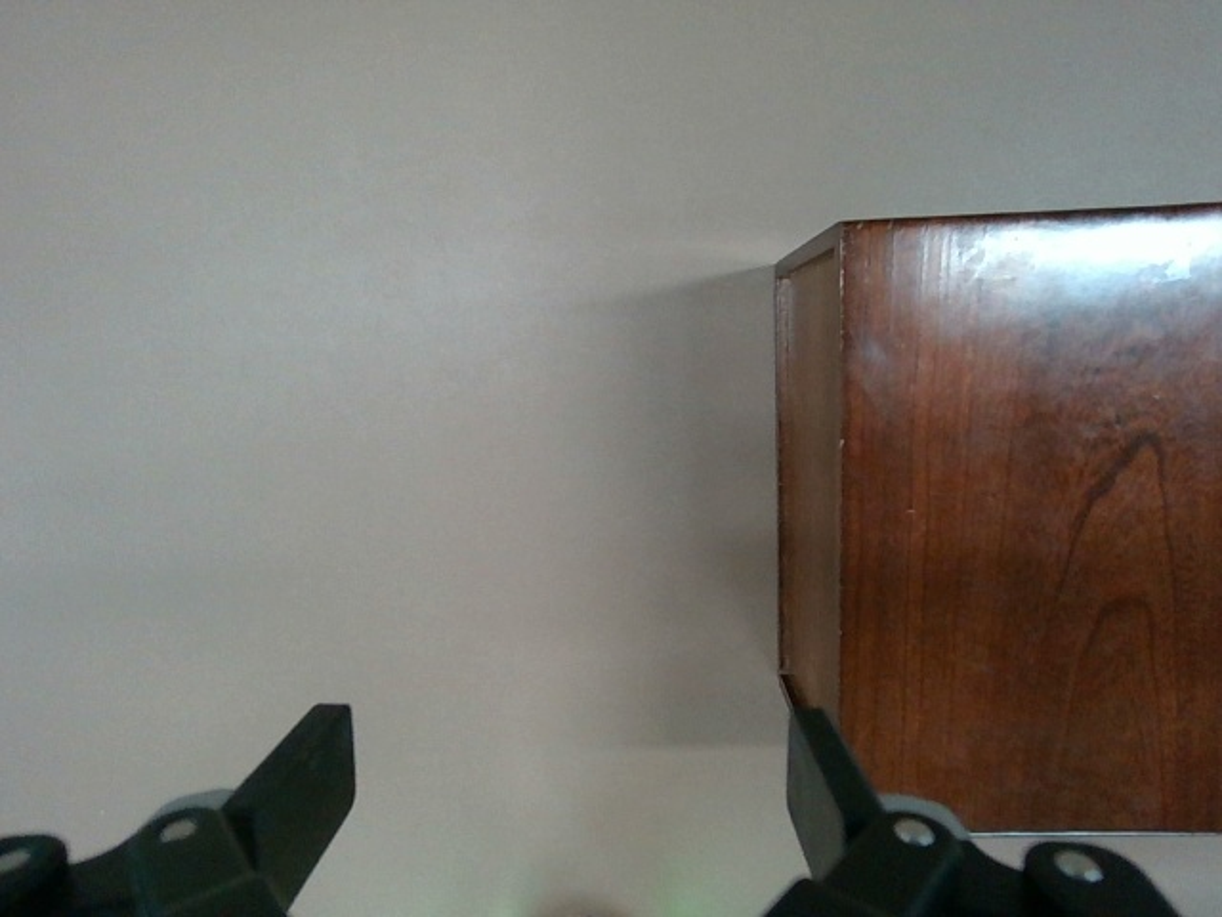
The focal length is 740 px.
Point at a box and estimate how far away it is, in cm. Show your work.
Position in the image: (1032, 514)
Edge pixels: (998, 216), (998, 830)
Apparent size = 830 - 216 = 614 px
Real size ≈ 33.9 cm
Depth = focal length * real size / apparent size = 740 * 33.9 / 614 = 40.9 cm
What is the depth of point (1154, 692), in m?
0.403
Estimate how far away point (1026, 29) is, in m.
0.547
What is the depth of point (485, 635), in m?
0.647
